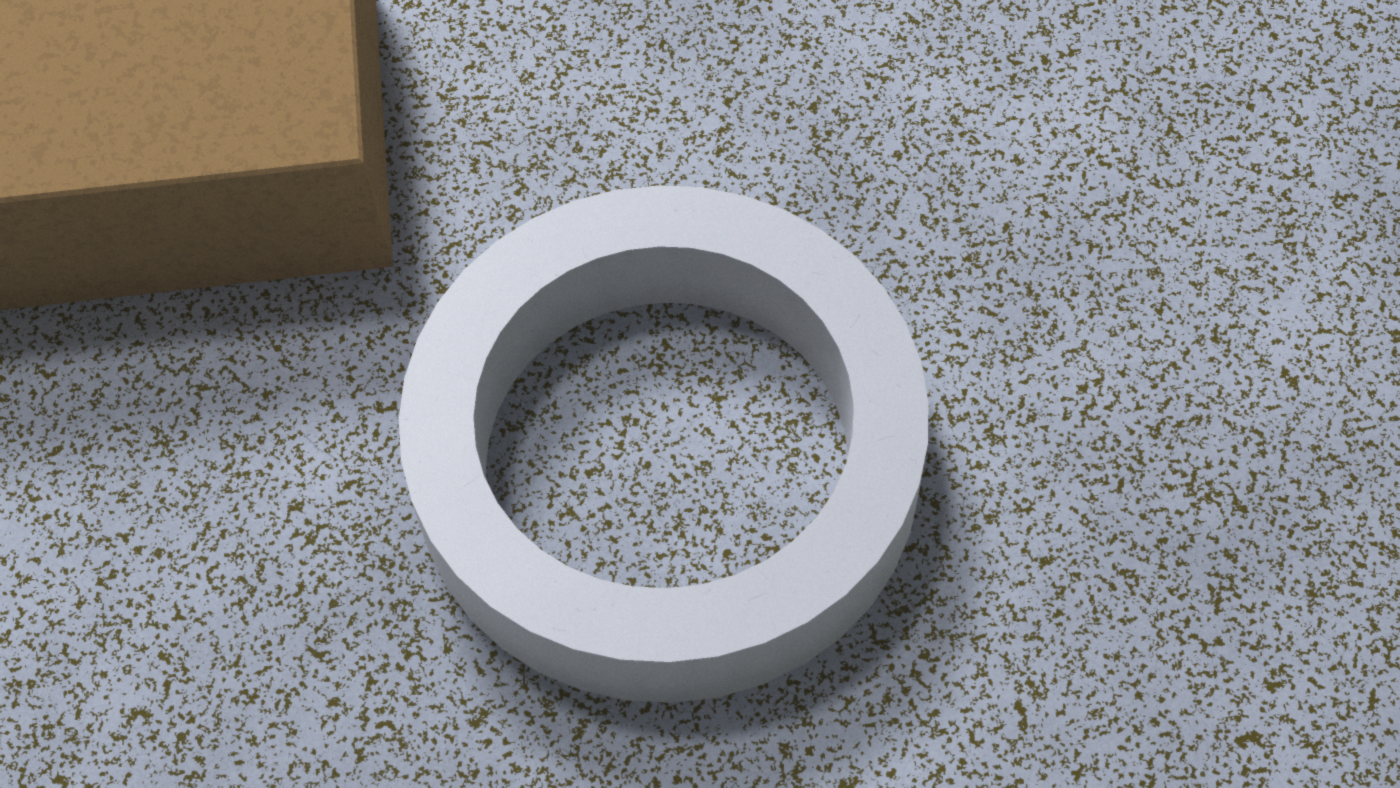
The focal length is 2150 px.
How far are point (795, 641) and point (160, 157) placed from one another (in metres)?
0.161

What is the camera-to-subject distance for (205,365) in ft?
1.519

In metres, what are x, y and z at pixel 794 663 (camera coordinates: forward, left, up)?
(0.427, -0.019, -0.053)

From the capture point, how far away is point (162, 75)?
44.5cm

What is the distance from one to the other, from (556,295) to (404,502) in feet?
0.175

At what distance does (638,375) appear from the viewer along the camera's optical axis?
460 mm

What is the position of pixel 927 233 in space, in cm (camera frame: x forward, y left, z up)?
(47.5, -5.0, 3.5)

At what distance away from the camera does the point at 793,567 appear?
1.359 feet

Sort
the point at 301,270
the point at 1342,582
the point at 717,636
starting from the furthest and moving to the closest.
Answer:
the point at 301,270 > the point at 1342,582 > the point at 717,636

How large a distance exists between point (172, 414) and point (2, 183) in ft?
0.196

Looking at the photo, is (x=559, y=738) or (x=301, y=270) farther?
(x=301, y=270)

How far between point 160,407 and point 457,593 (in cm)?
8.2

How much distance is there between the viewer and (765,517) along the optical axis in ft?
1.460

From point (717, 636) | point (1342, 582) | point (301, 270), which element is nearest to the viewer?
point (717, 636)

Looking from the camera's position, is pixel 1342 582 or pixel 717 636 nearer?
pixel 717 636

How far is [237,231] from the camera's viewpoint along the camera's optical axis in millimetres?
452

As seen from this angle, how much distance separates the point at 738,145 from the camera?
0.486 m

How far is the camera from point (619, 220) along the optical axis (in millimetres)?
450

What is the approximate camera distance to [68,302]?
0.470 metres

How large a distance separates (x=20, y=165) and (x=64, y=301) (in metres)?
0.043

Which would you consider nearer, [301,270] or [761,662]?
[761,662]

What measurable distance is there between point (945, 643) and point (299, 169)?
16.1cm

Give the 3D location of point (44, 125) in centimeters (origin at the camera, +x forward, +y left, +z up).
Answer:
(44.0, 13.4, 5.5)
